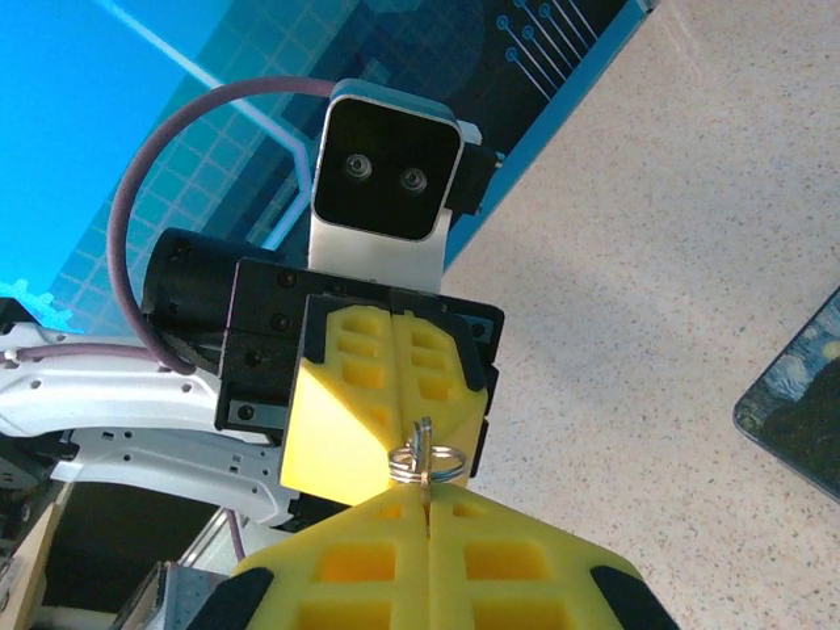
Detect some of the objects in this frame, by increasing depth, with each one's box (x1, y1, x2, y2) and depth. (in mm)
starry night mouse pad: [734, 289, 840, 500]; 295 mm
blue printed mat: [0, 0, 652, 335]; 565 mm

